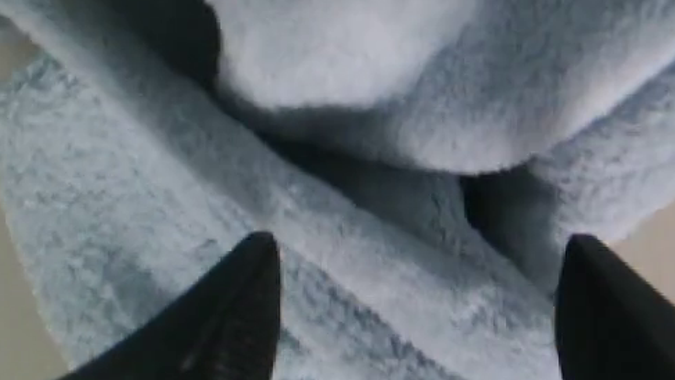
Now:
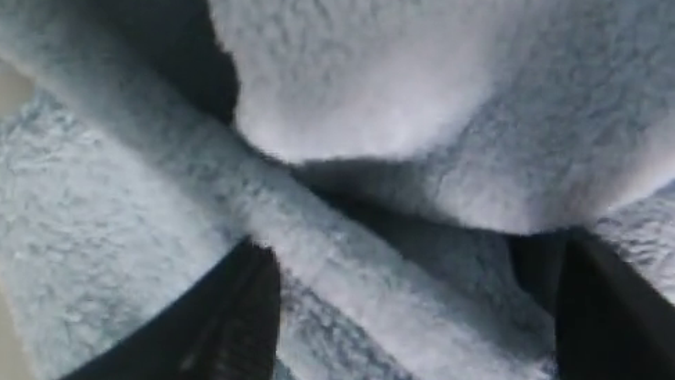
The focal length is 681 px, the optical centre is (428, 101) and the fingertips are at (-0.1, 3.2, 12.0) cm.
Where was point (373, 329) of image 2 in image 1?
[333, 271]
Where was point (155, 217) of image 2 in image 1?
[148, 170]
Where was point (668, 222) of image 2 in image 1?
[592, 159]
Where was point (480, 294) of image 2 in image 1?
[434, 230]
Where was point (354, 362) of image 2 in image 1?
[318, 300]
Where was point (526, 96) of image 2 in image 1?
[469, 47]
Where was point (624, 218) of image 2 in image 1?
[555, 156]
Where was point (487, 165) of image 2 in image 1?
[437, 111]
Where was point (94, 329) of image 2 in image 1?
[96, 274]
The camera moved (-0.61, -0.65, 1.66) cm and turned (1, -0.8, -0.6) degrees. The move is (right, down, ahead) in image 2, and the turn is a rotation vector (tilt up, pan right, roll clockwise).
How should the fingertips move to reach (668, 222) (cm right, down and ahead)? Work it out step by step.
In image 1: (592, 159)
Lens distortion: small
With the camera's turn undone = (592, 159) rotated by (-1, 0.8, 0.6) degrees = (602, 173)
Shift in x = 602 - 668 = -66 px
Pixels from centre = 602 - 428 = 174 px
Depth = (focal length * move right - pixels from centre * move ahead) / shift = (681 * (-0.61) - 174 * 1.66) / (-66) = (-415.41 - 288.84) / (-66) = -704.25 / (-66) = 10.7 cm
Right of the camera = (x - centre x) * depth / focal length = (668 - 428) * 10.7 / 681 = 3.8 cm
Down from the camera = (y - centre y) * depth / focal length = (222 - 101) * 10.7 / 681 = 1.9 cm
Offset = (right, down, depth) - fingertips = (3.8, 1.9, 10.7) - (-0.1, 3.2, 12.0) = (3.9, -1.3, -1.3) cm
Between the fingers? maybe
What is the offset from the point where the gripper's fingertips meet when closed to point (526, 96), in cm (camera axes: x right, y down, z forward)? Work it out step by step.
In image 1: (469, 47)
Lens distortion: small
With the camera's turn undone = (469, 47) rotated by (-1, 0.8, 0.6) degrees = (479, 59)
Shift in x = 479 - 526 = -47 px
Pixels from centre = 479 - 428 = 51 px
Depth = (focal length * move right - pixels from centre * move ahead) / shift = (681 * (-0.61) - 51 * 1.66) / (-47) = (-415.41 - 84.66) / (-47) = -500.07 / (-47) = 10.6 cm
Right of the camera = (x - centre x) * depth / focal length = (526 - 428) * 10.6 / 681 = 1.5 cm
Down from the camera = (y - centre y) * depth / focal length = (96 - 101) * 10.6 / 681 = -0.1 cm
Offset = (right, down, depth) - fingertips = (1.5, -0.1, 10.6) - (-0.1, 3.2, 12.0) = (1.6, -3.3, -1.4) cm
Between the fingers? no
